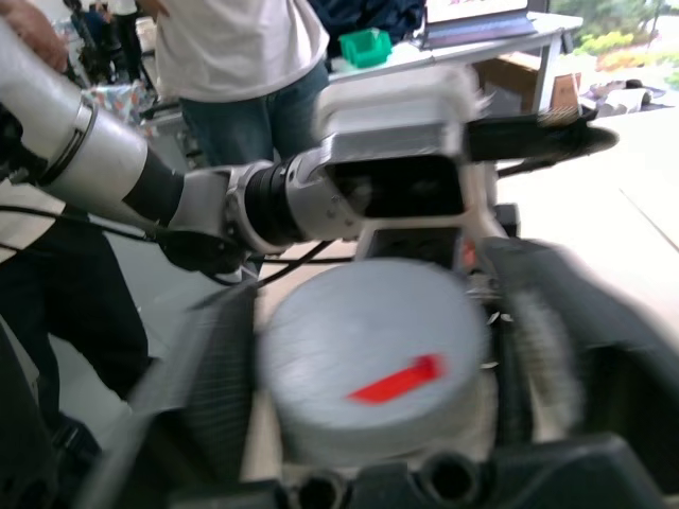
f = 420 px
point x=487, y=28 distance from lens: 115.3 cm
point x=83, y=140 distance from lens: 24.5 cm
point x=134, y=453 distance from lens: 6.5 cm
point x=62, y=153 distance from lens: 24.0 cm
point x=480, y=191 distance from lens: 15.4 cm
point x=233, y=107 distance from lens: 99.6 cm
